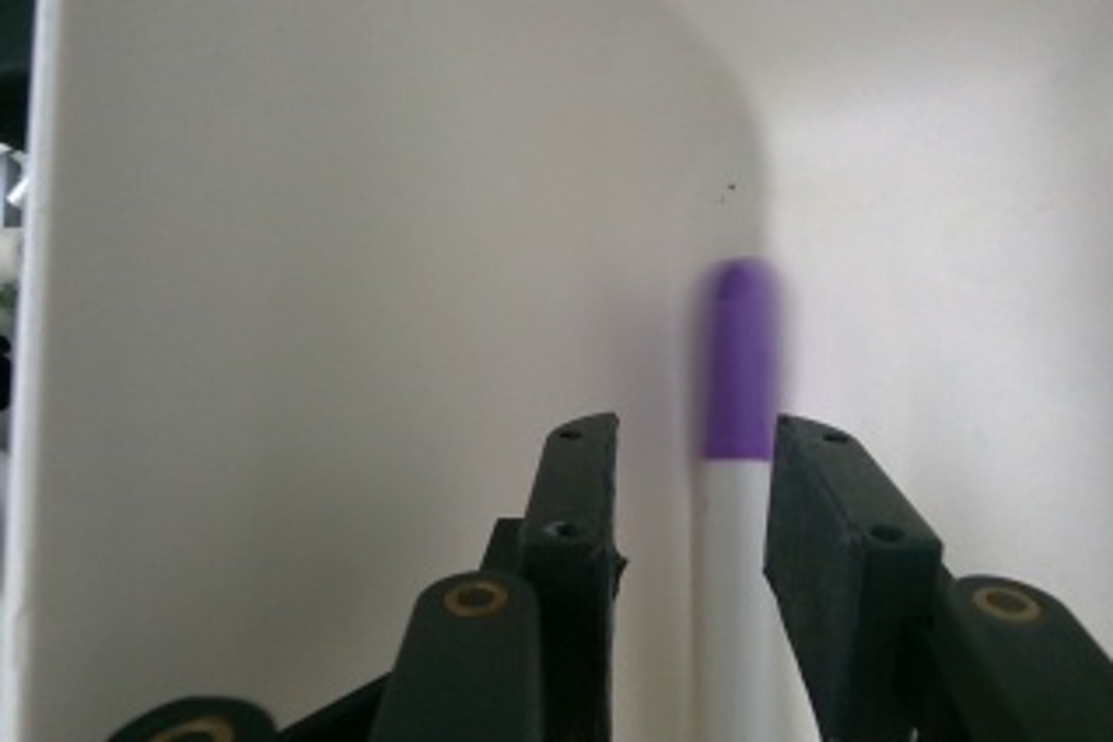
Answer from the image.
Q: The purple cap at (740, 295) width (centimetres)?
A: 1.5 cm.
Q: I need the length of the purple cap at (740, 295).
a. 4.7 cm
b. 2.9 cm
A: a. 4.7 cm
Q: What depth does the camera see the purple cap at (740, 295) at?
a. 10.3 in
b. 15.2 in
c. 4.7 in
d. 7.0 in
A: d. 7.0 in
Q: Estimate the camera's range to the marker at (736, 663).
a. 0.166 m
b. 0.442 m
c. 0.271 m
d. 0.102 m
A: a. 0.166 m
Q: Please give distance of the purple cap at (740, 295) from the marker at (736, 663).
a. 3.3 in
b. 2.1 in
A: a. 3.3 in
